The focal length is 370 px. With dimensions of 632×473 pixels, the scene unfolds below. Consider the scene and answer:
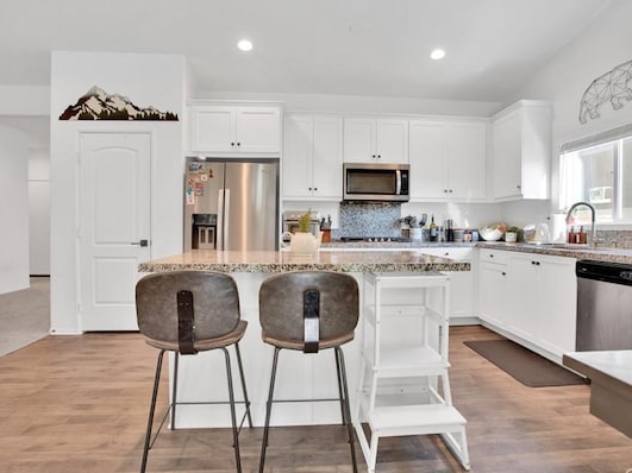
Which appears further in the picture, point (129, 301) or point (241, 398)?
point (129, 301)

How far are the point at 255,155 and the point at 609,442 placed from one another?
12.0ft

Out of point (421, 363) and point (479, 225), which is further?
point (479, 225)

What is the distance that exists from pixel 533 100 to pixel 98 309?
5.23 m

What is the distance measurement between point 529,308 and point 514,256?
19.3 inches

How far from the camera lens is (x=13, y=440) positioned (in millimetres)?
1966

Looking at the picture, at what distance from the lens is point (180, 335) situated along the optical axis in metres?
1.58

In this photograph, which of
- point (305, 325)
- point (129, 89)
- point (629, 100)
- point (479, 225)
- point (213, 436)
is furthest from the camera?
point (479, 225)

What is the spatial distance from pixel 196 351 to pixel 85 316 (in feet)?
9.66

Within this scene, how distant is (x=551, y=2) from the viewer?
3.21m

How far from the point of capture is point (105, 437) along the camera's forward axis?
198 cm

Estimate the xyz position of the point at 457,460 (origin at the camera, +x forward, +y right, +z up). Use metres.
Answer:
(1.76, 0.68, -1.07)

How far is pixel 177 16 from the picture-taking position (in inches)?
133

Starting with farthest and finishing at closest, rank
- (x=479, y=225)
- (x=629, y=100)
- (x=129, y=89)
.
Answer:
1. (x=479, y=225)
2. (x=129, y=89)
3. (x=629, y=100)

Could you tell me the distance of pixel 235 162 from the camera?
412cm

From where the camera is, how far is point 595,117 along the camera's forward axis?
11.0ft

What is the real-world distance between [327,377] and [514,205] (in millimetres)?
3532

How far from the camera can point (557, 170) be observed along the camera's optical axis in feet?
12.5

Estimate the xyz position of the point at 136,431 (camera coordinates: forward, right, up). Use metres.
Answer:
(2.04, -0.97, -1.06)

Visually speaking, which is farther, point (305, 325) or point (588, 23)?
point (588, 23)

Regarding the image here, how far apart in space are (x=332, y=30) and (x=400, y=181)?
1740 millimetres

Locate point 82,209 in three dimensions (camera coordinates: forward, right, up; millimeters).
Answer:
(3862, -2405, 279)

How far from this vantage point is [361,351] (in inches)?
81.4
